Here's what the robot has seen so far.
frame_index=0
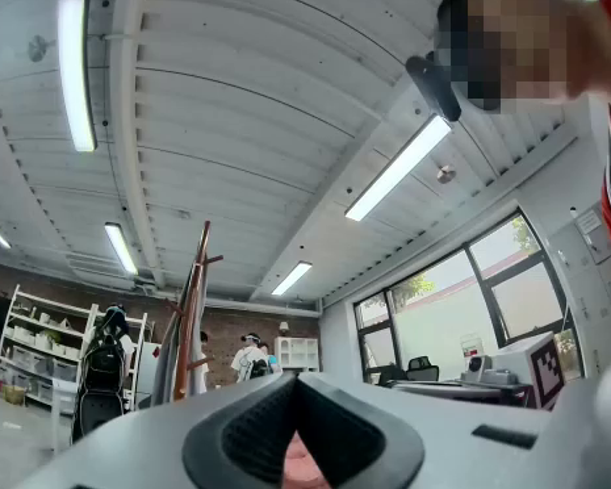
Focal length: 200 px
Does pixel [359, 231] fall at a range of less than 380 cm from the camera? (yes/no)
Yes
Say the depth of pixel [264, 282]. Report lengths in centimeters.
361 cm
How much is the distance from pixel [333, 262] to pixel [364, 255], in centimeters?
58 cm
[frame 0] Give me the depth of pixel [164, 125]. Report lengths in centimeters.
145 cm
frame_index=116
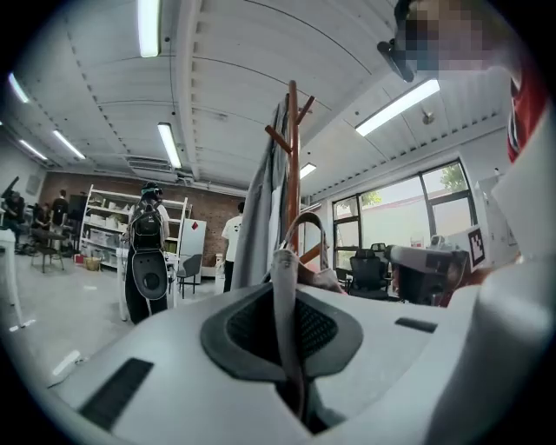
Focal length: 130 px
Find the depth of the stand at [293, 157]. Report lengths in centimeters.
32 cm
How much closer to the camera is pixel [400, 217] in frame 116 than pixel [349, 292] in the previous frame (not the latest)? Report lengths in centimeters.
175 cm
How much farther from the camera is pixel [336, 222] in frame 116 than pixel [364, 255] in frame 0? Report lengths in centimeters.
77 cm
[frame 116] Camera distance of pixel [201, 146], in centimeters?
228 cm
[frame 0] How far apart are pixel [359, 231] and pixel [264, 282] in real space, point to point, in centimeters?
192 cm
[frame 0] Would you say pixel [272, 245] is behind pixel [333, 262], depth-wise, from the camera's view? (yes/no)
No
